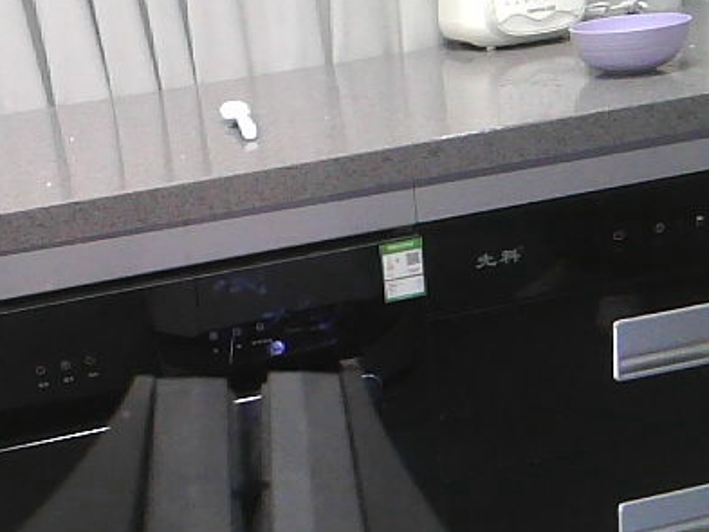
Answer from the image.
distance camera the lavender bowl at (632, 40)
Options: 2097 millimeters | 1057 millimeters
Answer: 1057 millimeters
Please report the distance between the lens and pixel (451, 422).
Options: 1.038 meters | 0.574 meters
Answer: 1.038 meters
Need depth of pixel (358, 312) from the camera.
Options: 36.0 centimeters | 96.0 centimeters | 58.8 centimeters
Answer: 96.0 centimeters
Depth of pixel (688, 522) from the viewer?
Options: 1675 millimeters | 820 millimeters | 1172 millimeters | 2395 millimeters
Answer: 1172 millimeters
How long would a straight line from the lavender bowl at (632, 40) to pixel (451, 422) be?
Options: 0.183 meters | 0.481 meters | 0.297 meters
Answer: 0.481 meters
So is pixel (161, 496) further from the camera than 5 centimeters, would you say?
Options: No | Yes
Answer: Yes
